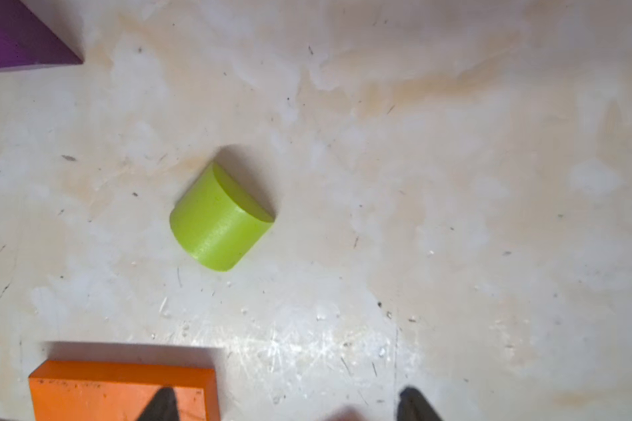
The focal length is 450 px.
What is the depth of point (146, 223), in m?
0.202
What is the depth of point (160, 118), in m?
0.193
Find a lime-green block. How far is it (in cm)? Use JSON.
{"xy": [219, 222], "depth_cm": 17.8}
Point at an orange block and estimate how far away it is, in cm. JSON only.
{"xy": [91, 399], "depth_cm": 20.7}
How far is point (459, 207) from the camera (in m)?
0.176
